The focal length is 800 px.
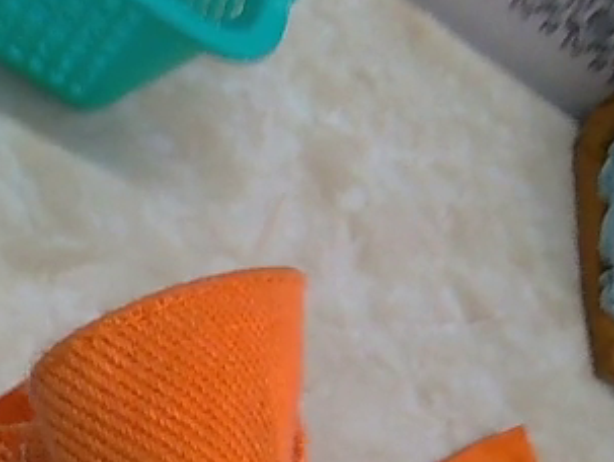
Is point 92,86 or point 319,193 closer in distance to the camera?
point 92,86

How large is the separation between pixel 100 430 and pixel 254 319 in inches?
0.86

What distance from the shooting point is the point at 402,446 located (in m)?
0.421

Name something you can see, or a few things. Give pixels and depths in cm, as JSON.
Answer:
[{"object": "orange trousers", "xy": [161, 420], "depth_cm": 7.4}]

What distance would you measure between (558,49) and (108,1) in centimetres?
48.5

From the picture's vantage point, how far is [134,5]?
0.292 meters

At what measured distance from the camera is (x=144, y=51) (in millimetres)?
324

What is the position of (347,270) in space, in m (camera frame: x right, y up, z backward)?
(0.021, -0.023, -0.458)

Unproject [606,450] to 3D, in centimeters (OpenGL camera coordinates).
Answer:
(19.2, -14.4, -54.1)

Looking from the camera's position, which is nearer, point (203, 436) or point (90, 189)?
point (203, 436)

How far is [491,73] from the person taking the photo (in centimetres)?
67.5

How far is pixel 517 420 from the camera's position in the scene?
49.5 centimetres

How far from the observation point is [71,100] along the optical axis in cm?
37.1

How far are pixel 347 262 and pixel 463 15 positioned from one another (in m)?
0.292

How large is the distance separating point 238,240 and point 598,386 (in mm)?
296

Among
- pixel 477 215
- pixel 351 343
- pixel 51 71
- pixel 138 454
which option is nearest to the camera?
pixel 138 454

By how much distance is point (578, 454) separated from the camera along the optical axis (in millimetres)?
518

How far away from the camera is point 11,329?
0.308 m
